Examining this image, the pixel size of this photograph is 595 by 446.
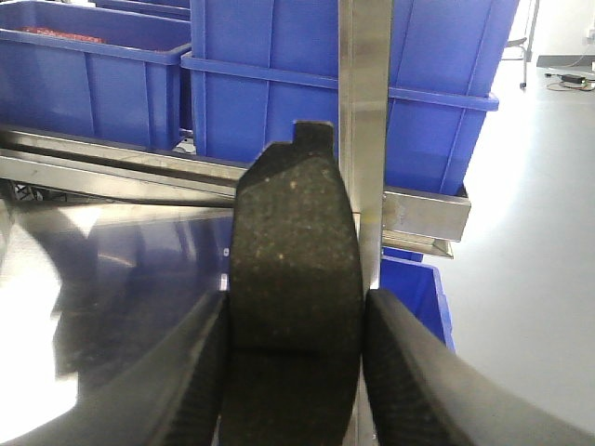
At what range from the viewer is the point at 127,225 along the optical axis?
66.7 centimetres

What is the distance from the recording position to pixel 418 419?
0.08 m

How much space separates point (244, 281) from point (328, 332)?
0.02m

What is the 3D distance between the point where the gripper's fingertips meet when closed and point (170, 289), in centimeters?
44.3

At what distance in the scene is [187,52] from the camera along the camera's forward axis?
2.508 feet

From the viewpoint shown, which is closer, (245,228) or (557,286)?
(245,228)

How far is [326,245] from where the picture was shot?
11.0 cm

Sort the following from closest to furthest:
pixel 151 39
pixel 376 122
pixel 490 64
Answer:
pixel 376 122
pixel 490 64
pixel 151 39

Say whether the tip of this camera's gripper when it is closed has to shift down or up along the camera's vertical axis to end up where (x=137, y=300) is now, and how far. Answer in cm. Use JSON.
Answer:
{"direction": "down", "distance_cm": 7.4}

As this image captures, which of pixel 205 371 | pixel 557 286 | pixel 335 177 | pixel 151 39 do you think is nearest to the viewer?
pixel 205 371

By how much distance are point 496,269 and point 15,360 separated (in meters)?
1.89

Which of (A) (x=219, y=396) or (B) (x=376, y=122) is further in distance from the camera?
(B) (x=376, y=122)

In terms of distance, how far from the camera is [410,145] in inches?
28.52

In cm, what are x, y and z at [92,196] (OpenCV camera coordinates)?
(-33.3, -1.7, 75.7)

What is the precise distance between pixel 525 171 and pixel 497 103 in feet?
7.97

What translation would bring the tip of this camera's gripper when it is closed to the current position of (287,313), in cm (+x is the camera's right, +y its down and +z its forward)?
(-0.2, -0.5, -1.3)

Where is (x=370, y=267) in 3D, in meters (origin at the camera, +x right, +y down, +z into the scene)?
(0.113, 0.092, 0.705)

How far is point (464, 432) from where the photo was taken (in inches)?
2.44

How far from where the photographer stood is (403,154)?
0.73 meters

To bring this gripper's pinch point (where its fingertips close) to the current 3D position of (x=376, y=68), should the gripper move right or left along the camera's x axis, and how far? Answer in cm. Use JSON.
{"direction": "right", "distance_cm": 10.0}

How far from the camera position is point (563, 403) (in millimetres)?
1381

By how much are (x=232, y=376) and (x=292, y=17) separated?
623mm

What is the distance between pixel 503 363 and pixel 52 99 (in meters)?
1.48

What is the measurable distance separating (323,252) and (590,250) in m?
2.37

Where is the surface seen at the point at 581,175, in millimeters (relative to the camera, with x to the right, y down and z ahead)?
(1691, -190, 2756)

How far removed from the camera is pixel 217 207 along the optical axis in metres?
0.71

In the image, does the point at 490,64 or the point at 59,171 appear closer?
the point at 490,64
